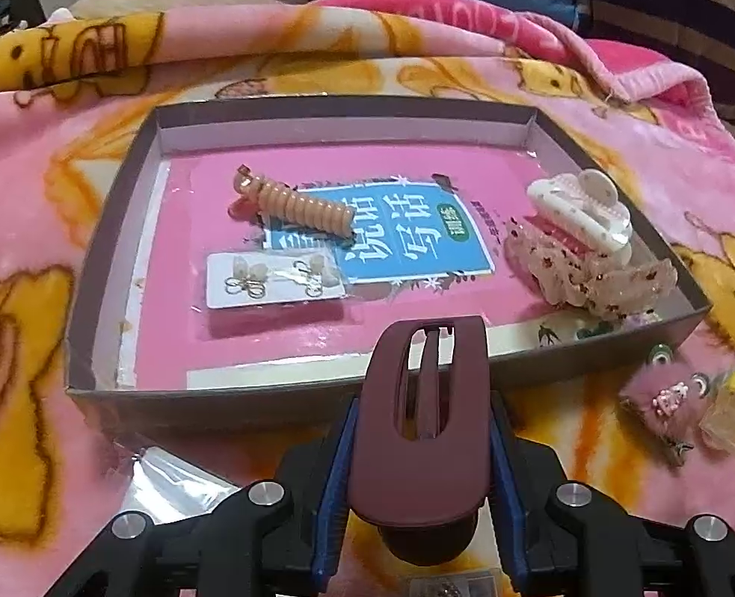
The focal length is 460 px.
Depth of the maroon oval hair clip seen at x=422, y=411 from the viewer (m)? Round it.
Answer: about 0.11 m
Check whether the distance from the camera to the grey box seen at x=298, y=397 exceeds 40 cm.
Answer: no
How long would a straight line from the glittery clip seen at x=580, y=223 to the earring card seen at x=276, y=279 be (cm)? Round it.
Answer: about 18 cm
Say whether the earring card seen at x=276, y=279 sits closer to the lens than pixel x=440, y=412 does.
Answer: no
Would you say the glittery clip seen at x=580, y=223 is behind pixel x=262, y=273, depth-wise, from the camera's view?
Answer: yes
